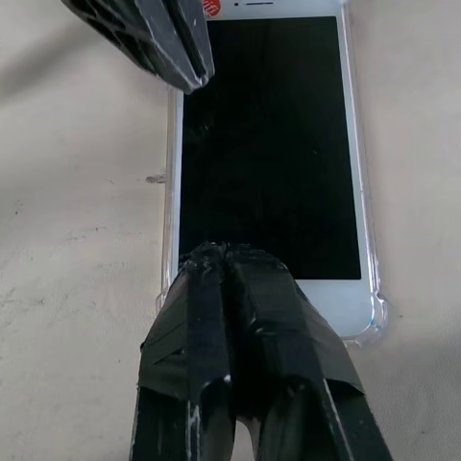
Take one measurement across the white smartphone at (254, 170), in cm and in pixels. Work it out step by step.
Physical size ≈ 6.4 cm
Opposite edges: (167, 170), (363, 170)
Size in pixels = 363 − 167 = 196 px
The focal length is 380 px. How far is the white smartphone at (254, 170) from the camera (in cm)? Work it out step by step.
Distance = focal length × physical size / size in pixels = 380 × 6.4 / 196 = 12.4 cm
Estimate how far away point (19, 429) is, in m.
0.11
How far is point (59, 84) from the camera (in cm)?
14.5
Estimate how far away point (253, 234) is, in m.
0.12
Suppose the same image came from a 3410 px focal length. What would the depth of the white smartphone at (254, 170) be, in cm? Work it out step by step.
Distance = focal length × physical size / size in pixels = 3410 × 6.4 / 196 = 111.3 cm
